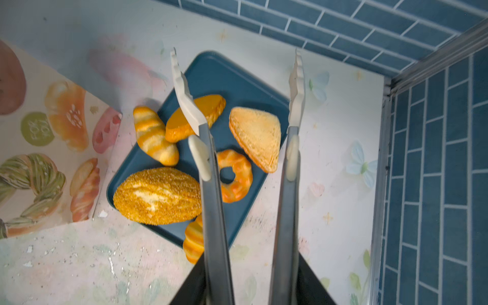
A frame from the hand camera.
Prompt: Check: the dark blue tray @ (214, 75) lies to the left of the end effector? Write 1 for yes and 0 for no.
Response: 1

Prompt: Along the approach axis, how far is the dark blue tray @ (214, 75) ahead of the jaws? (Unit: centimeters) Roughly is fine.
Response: 39 centimeters forward.

